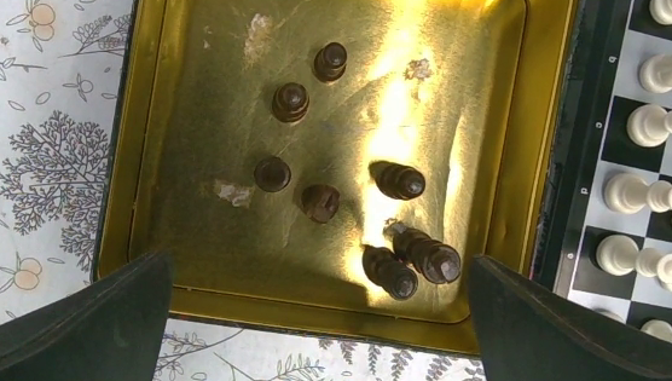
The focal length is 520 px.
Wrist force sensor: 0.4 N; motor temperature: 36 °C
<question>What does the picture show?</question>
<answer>Dark brown chess pieces sit in a gold tray on a floral-patterned surface, beside a board with white pieces.</answer>
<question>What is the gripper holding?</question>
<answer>The gripper isn't holding anything.</answer>
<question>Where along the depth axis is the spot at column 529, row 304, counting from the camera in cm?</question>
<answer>It's 10.4 cm away.</answer>
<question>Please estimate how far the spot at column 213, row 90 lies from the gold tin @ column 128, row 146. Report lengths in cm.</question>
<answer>5.5 cm or so.</answer>
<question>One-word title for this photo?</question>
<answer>Chess</answer>
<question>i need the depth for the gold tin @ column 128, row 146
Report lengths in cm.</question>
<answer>Looks like 19.7 cm.</answer>
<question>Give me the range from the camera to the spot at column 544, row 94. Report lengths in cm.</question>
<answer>It's 22.1 cm away.</answer>
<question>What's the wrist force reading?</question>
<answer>0.4 N</answer>
